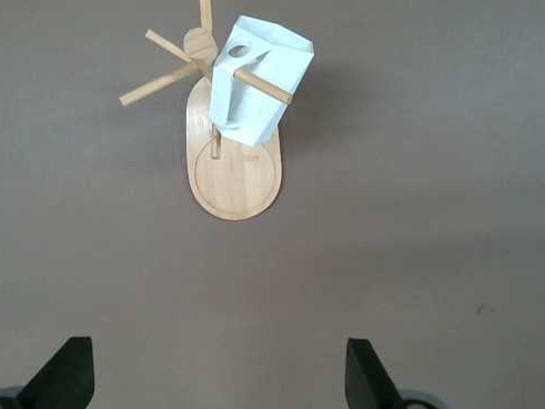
Q: What is the depth value of the spot at pixel <259, 61>?
A: 36.2 centimeters.
Q: Figure out whether the cup at <269, 45> or the spot at pixel <490, 156> is nearer the camera.
A: The cup at <269, 45>.
Q: At what distance from the camera does the spot at pixel <337, 173> appear?
A: 64.1 centimeters.
Q: How far apart, point to point, are the spot at pixel <283, 190> and the cup at <269, 45>?
A: 30.6 centimeters.
Q: What is the true 3D distance from the spot at pixel <337, 173> to the spot at pixel <490, 156>?
A: 22.1 centimeters.
Q: what is distance between the spot at pixel <538, 257> and the spot at pixel <72, 186>
A: 70.9 centimeters.
Q: Tell me the distance from the viewpoint to the spot at pixel <283, 190>.
A: 64.3 centimeters.
